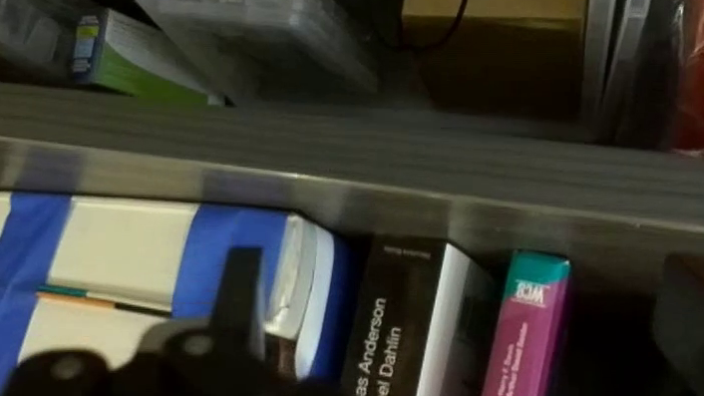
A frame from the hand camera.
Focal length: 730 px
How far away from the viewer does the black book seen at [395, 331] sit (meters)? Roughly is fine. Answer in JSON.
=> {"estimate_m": 0.31}
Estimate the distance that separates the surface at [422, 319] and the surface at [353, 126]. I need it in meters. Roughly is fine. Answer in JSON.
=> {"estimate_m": 0.09}
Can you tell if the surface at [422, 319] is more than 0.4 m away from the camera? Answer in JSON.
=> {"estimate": false}
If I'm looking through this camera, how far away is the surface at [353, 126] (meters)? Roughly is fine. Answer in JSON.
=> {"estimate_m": 0.26}
